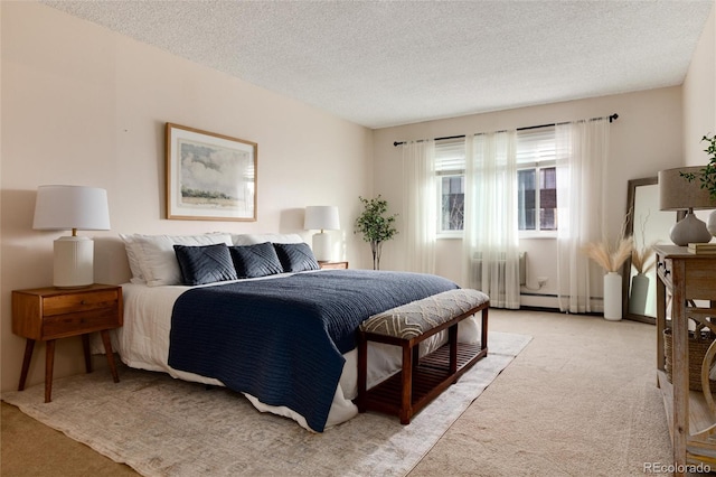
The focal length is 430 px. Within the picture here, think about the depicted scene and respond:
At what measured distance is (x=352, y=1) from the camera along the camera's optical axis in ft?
9.68

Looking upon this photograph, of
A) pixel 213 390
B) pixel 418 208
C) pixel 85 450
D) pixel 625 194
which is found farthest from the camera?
pixel 418 208

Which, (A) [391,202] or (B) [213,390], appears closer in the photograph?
(B) [213,390]

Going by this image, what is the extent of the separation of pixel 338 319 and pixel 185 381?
1315 millimetres

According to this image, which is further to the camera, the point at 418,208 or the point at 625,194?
the point at 418,208

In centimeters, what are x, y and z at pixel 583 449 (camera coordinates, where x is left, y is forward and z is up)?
(-104, 200, -97)

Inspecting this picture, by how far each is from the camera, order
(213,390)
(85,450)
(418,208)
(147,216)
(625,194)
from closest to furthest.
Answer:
(85,450) → (213,390) → (147,216) → (625,194) → (418,208)

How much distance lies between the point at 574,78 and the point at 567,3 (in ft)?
5.54

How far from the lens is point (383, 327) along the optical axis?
7.79ft

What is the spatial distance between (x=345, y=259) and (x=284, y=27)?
11.3ft

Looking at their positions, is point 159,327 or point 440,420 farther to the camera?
point 159,327

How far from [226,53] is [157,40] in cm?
55

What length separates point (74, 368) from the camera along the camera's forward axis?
3113 mm

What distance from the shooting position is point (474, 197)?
5.79 meters

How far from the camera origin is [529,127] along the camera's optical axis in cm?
548

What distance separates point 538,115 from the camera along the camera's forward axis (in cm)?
545

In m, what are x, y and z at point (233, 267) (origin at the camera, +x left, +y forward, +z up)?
(1.03, 3.59, -0.24)

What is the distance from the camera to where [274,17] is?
3.17m

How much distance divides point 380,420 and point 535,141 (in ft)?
14.4

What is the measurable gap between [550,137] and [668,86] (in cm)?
125

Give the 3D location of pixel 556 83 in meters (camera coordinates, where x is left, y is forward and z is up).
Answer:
(-2.11, 4.61, 1.65)

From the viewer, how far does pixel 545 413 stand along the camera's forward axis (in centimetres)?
239

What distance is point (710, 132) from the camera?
10.2 feet
